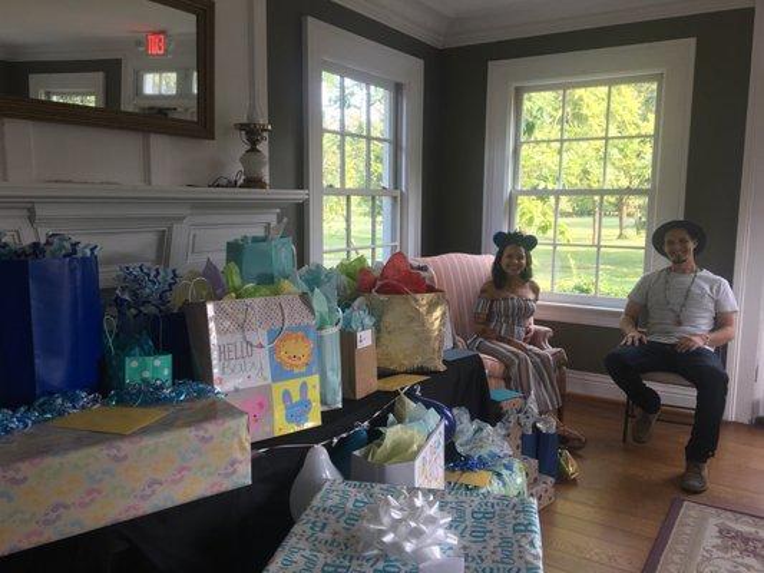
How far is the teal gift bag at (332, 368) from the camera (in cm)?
172.4
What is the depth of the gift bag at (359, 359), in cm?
185.2
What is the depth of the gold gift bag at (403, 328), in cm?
207.6
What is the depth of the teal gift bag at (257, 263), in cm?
176.5
